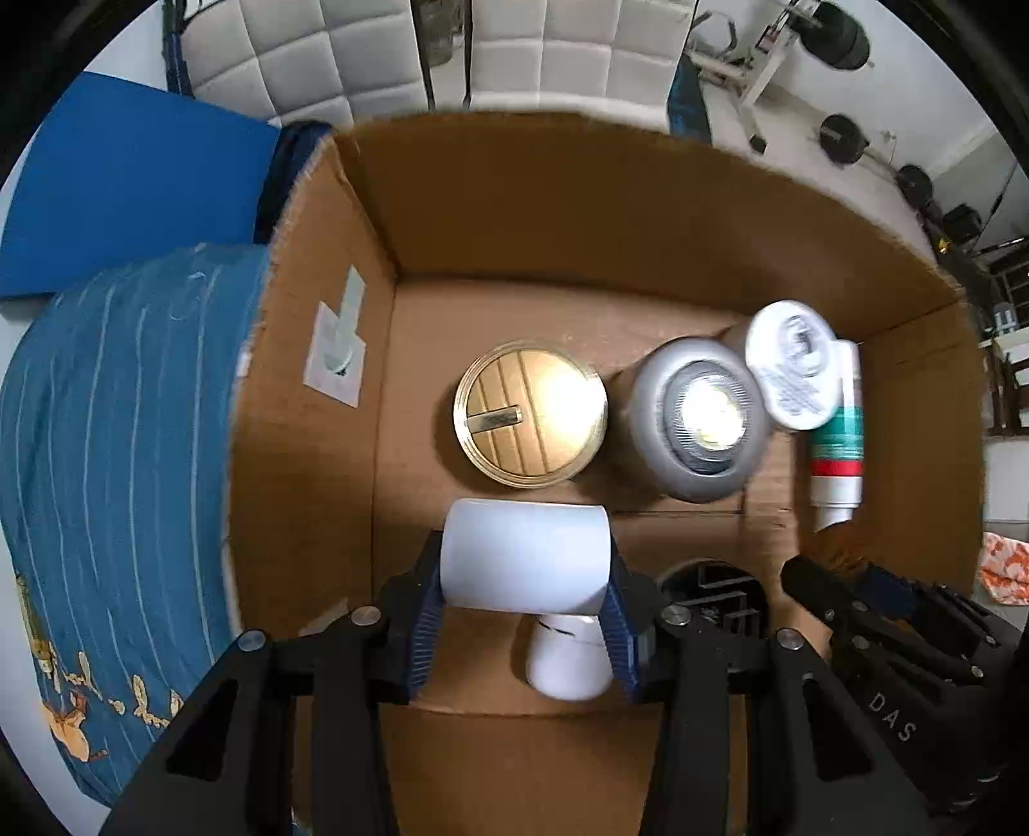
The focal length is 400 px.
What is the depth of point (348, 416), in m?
0.152
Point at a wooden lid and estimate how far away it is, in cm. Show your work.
Position in the image: (531, 412)
Edges: (454, 397), (603, 438)
Size in pixels = sqrt((603 - 454)**2 + (438 - 397)**2) = 155 px
Physical size ~ 6.5 cm
Distance from the camera = focal length * physical size / size in pixels = 400 * 6.5 / 155 = 16.8 cm
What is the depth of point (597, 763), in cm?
13.4
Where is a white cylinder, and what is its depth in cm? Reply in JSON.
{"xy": [525, 555], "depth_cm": 9.4}
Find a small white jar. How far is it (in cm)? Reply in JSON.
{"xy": [570, 656], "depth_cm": 15.8}
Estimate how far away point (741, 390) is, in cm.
14.6
